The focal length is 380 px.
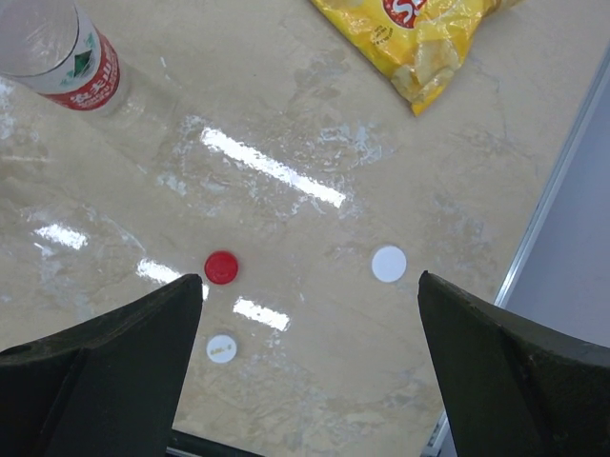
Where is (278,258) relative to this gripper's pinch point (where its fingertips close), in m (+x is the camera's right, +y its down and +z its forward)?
(-0.032, 0.006, 0.227)

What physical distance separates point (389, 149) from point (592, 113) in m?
0.282

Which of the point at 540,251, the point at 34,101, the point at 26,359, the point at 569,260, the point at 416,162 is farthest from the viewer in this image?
the point at 540,251

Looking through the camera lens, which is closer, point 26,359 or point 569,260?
point 26,359

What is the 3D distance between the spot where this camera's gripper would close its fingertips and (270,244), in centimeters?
22.8

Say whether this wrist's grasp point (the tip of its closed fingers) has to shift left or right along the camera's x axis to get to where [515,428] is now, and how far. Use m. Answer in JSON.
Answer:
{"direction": "right", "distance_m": 0.044}

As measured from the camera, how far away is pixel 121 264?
1.139 feet

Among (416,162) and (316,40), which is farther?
(416,162)

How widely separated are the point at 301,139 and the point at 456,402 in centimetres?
30.2

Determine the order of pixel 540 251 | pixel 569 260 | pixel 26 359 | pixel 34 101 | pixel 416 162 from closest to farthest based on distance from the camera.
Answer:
pixel 26 359 → pixel 34 101 → pixel 416 162 → pixel 569 260 → pixel 540 251

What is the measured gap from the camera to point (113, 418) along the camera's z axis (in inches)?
3.25

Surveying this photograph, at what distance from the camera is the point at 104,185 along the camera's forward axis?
338 mm

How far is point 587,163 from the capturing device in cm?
45.3

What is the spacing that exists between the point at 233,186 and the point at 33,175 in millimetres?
173

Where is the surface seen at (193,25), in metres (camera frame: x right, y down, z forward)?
(-0.109, -0.191, 0.340)

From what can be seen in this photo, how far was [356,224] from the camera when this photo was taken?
15.33 inches

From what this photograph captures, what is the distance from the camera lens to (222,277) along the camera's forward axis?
1.175 feet

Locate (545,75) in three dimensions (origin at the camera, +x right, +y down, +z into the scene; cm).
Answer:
(26.2, -17.9, 41.7)

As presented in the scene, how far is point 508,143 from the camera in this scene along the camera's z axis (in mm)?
416

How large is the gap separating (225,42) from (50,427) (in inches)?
13.98

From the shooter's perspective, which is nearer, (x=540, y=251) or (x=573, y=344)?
(x=573, y=344)

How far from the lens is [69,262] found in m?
0.338

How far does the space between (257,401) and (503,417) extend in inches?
13.66

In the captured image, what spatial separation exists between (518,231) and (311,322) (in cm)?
25.9

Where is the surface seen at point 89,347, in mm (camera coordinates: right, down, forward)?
(-45, 23, 74)

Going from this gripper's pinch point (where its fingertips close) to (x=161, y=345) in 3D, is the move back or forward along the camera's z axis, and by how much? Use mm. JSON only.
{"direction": "back", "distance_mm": 41}

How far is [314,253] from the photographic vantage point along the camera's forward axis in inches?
15.09
